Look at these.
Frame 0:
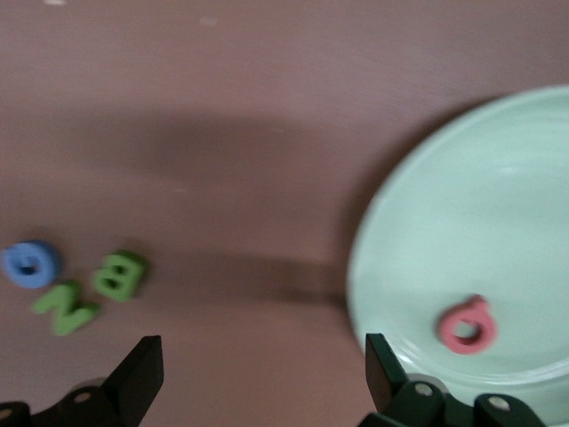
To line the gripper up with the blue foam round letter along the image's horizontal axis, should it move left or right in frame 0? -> Left
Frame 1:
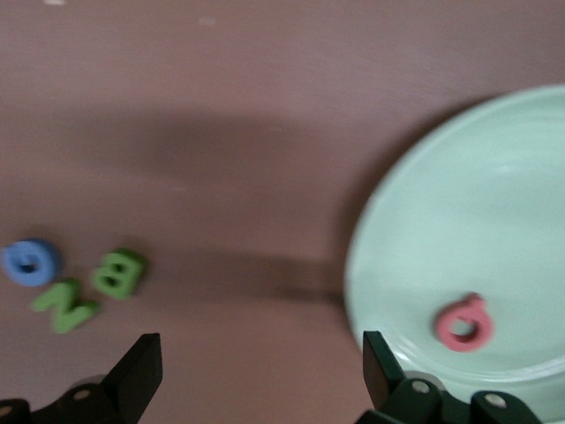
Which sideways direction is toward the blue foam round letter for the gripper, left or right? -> Left
